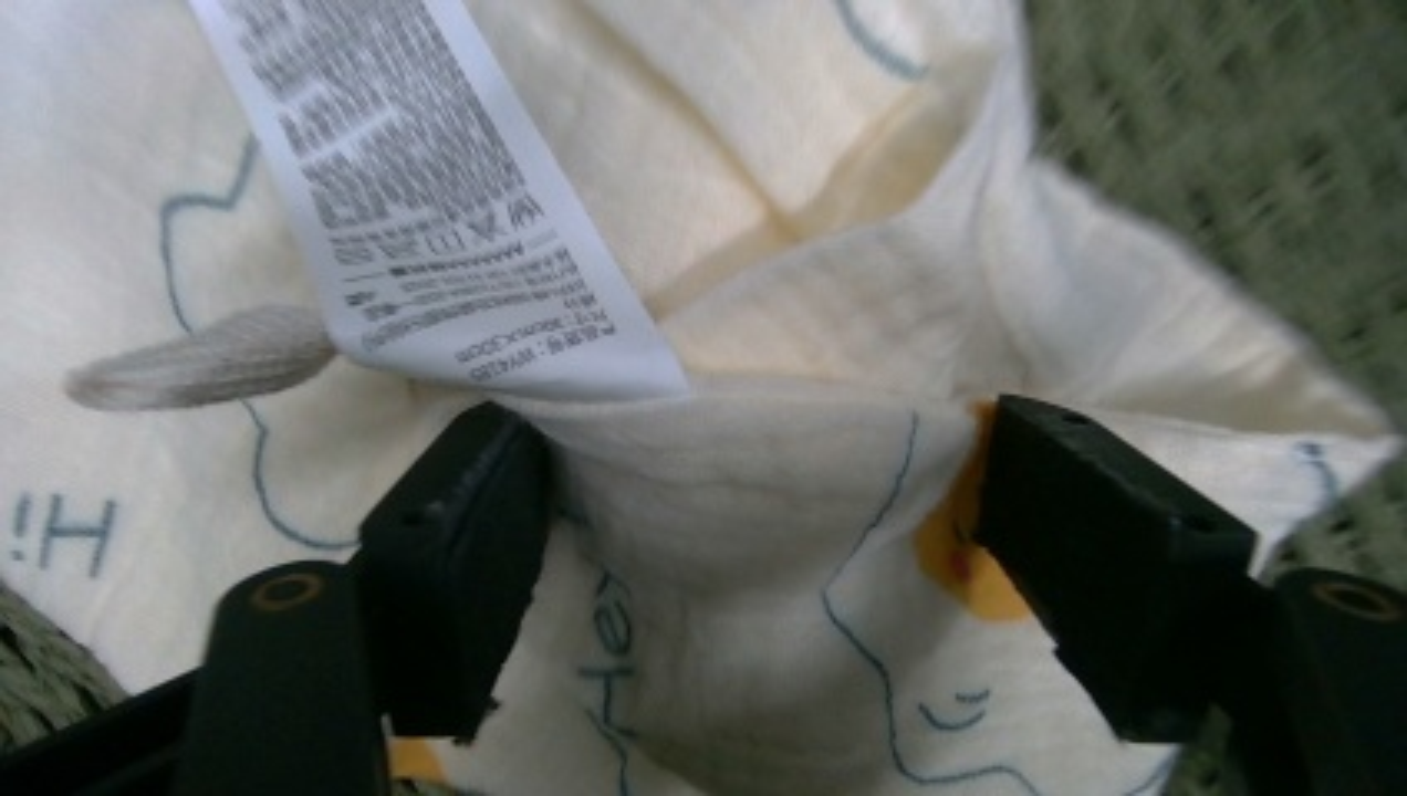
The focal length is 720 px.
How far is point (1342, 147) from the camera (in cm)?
11.2
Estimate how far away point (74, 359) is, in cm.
10.9
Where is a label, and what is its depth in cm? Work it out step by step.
Position in the image: (449, 200)
Endpoints: (316, 267), (539, 134)
Size in pixels = sqrt((539 - 316)^2 + (267 - 134)^2) = 260 px
Physical size: about 3.2 cm
Distance from the camera = focal length * physical size / size in pixels = 720 * 3.2 / 260 = 8.9 cm
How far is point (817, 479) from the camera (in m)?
0.09
